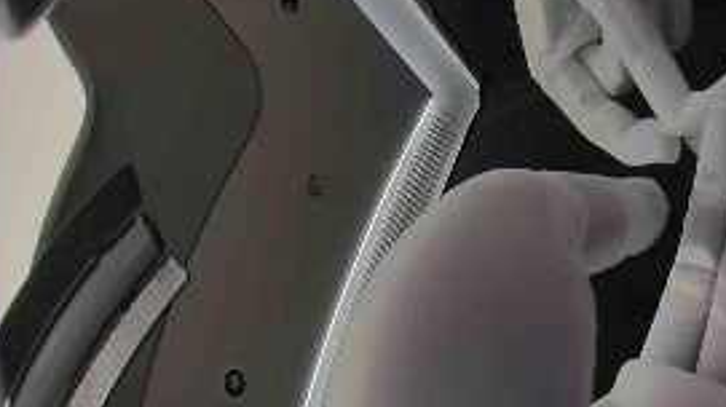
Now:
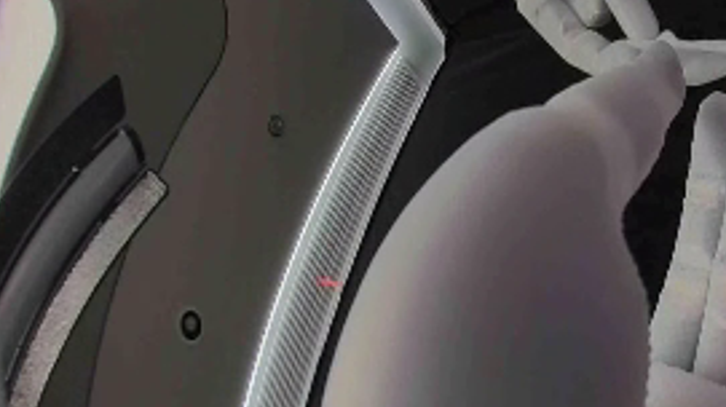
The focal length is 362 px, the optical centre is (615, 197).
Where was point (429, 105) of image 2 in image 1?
[465, 154]
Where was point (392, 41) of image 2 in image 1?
[426, 93]
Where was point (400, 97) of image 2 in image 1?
[438, 146]
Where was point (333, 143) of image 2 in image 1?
[372, 198]
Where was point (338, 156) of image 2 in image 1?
[378, 211]
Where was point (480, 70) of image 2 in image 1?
[516, 115]
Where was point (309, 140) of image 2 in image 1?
[348, 197]
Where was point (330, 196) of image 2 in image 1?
[372, 251]
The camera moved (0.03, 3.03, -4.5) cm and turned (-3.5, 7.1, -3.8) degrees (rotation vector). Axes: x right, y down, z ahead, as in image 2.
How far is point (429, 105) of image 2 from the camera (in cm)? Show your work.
In image 1: (465, 154)
Lens distortion: too large to triangulate
Depth by eye: about 133.5 cm
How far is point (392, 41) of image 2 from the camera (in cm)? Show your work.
In image 1: (426, 93)
Lens distortion: too large to triangulate
Depth by eye: about 125.6 cm
